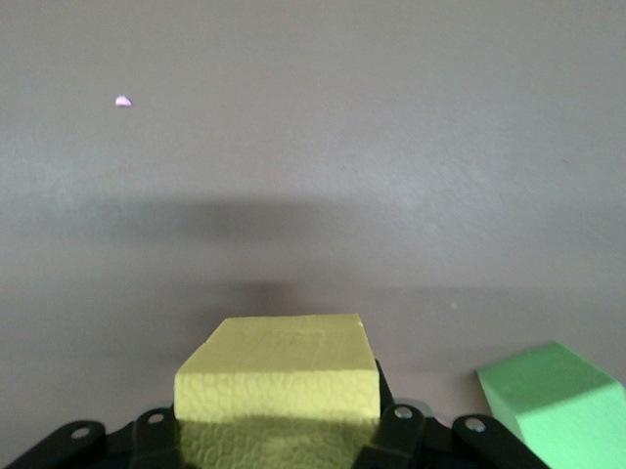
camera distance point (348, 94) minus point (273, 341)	11.2 cm
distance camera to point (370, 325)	27.0 cm
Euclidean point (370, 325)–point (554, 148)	17.4 cm
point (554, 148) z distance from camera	25.2 cm
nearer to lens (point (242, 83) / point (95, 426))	Point (95, 426)
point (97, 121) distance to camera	26.6 cm
